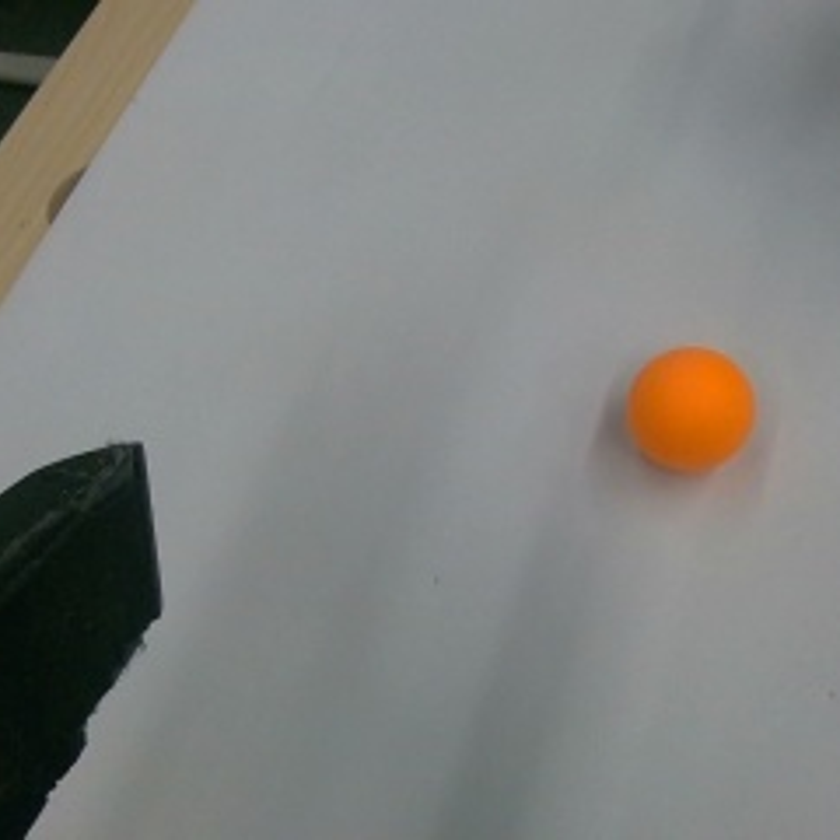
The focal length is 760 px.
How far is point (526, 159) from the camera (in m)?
0.335
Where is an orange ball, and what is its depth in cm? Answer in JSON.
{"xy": [691, 411], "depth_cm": 23.3}
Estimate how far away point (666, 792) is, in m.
0.224
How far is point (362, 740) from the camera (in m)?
0.246
